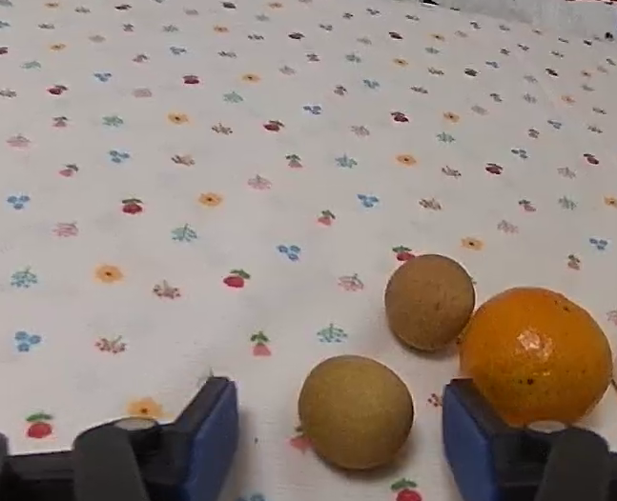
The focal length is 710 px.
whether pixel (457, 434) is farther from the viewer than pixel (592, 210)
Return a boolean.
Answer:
false
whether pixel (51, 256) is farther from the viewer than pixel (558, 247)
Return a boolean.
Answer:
false
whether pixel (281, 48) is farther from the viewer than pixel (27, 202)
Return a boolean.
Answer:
true
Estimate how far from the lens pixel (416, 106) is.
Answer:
12.0 in
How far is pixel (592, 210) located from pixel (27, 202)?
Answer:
8.3 in
